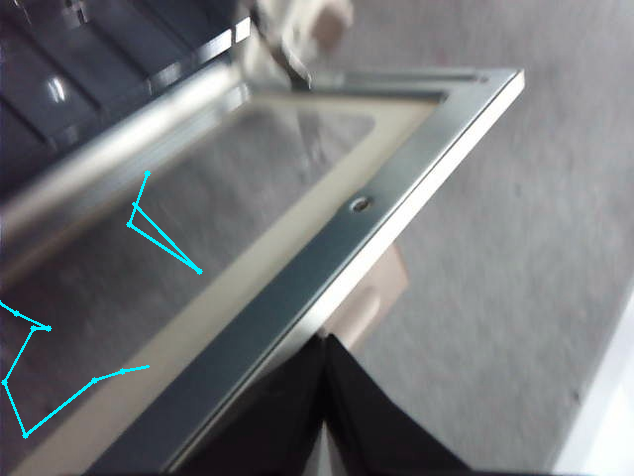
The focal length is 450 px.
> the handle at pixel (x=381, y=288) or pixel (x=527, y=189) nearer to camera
The handle at pixel (x=381, y=288)
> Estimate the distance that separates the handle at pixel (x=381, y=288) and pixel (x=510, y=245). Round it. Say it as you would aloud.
Twenty-two centimetres
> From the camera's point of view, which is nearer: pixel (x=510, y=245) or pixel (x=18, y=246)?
Pixel (x=18, y=246)
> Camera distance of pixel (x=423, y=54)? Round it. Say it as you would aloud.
Thirty-eight centimetres
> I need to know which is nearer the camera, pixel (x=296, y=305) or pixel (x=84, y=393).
Pixel (x=296, y=305)
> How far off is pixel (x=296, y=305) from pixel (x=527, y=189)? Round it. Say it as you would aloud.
Thirty-two centimetres
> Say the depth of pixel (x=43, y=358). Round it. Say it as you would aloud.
Twenty-three centimetres
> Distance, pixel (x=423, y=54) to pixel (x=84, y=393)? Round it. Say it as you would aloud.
Thirty-five centimetres
